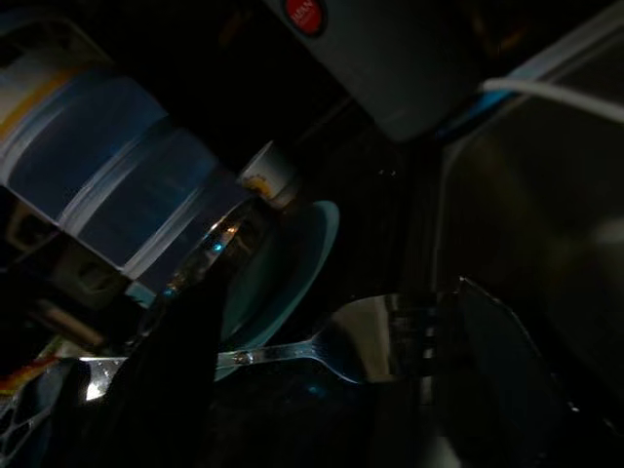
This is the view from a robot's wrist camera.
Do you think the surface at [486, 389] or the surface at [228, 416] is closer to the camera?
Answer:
The surface at [486, 389]
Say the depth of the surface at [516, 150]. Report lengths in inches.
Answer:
About 14.3 inches
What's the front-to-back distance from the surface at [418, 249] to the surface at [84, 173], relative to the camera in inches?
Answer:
About 7.6 inches
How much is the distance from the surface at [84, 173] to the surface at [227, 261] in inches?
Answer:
About 11.1 inches
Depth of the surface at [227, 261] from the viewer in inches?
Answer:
About 12.7 inches
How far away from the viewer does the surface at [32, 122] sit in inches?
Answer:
About 17.9 inches
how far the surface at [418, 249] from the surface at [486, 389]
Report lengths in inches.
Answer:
About 8.5 inches
